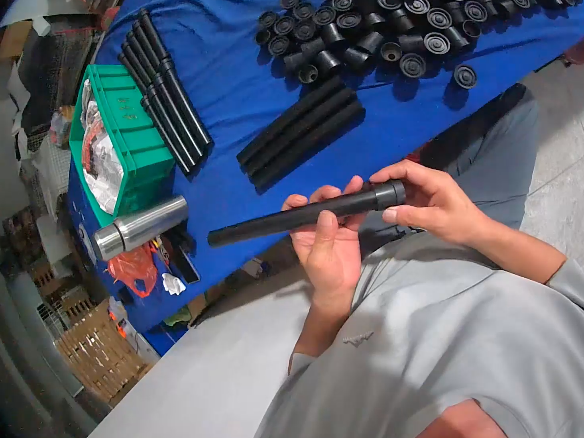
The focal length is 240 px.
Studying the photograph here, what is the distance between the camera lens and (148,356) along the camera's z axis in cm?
126.5

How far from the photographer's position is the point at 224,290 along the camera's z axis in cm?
143.5

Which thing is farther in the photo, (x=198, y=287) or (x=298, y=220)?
(x=198, y=287)

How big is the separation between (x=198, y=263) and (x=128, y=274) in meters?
0.250

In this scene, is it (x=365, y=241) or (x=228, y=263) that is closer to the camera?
(x=365, y=241)

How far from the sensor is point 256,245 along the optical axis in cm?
57.5

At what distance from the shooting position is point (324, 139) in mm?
356

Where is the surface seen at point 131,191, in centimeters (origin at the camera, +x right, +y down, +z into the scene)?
(-34.4, -5.7, 43.6)

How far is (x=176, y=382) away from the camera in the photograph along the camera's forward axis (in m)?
0.679

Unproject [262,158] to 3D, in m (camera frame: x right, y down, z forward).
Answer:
(-0.052, -0.102, 0.403)

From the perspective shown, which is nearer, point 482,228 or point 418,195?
point 482,228

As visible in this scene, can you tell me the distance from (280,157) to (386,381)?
0.348 meters

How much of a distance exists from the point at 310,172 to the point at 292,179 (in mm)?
35

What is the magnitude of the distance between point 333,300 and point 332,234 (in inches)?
3.75

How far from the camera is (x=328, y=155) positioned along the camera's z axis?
36.7 cm

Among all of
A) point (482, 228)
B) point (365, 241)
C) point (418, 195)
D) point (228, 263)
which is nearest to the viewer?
point (482, 228)

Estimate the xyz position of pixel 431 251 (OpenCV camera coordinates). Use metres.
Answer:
(0.200, 0.048, 0.310)

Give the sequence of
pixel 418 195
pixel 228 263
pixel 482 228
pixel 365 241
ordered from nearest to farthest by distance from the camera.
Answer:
1. pixel 482 228
2. pixel 418 195
3. pixel 365 241
4. pixel 228 263

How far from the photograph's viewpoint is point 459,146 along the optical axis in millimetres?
380

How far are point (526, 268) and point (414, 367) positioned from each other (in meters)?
0.222

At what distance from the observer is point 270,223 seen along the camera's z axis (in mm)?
300

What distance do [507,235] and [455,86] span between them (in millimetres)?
215

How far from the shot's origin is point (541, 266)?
203 mm
